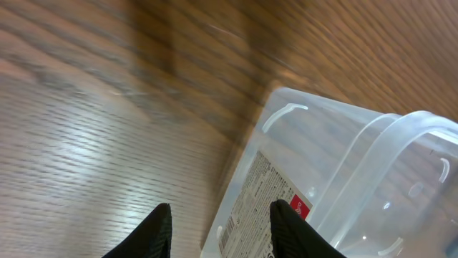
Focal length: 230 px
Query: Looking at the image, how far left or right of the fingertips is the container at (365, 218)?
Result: 15 cm right
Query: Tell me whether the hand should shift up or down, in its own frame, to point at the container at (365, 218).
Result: down
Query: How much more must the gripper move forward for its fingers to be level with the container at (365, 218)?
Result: 12 cm
